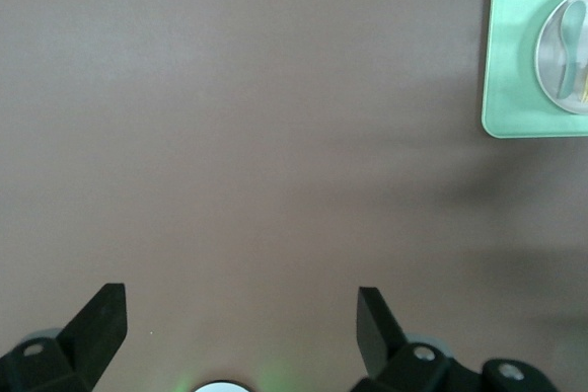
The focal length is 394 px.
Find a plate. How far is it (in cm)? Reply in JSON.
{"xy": [552, 55], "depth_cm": 60.1}
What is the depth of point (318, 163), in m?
0.648
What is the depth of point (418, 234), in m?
0.674
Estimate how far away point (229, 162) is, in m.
0.644
